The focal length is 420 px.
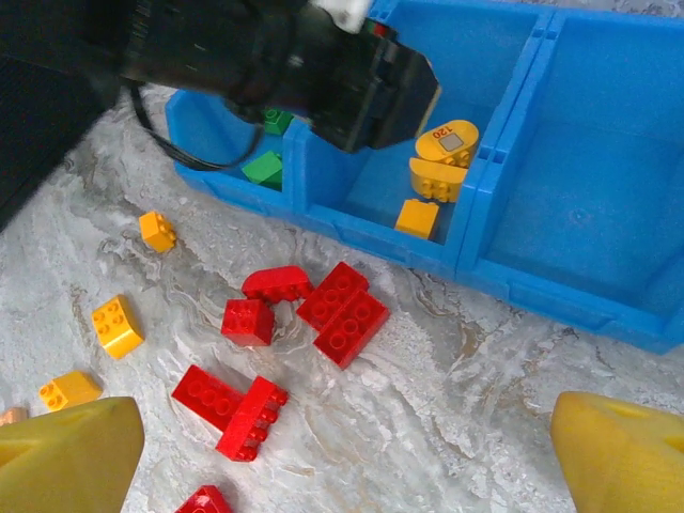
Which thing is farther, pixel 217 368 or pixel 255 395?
pixel 217 368

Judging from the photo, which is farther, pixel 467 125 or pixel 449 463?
pixel 467 125

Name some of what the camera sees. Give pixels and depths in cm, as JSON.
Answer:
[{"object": "table", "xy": [481, 374], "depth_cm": 33.6}]

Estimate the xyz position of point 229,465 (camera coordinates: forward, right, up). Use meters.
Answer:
(0.342, -0.094, -0.172)

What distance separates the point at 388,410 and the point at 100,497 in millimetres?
282

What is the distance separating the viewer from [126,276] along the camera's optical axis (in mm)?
456

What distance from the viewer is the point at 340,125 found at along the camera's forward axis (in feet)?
0.75

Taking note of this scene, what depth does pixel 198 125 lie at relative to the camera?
0.43 metres

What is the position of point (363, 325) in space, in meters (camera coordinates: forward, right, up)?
(0.356, 0.017, -0.058)

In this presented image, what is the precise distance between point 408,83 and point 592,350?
0.25m

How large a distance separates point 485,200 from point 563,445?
21.9 centimetres

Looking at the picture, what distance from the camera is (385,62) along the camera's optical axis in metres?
0.22

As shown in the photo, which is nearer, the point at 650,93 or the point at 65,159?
the point at 650,93

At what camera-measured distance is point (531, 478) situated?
296 millimetres

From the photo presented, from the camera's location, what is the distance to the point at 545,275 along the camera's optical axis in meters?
0.36

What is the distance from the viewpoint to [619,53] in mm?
351

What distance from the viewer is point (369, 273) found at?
399mm

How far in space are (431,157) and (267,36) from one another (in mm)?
251
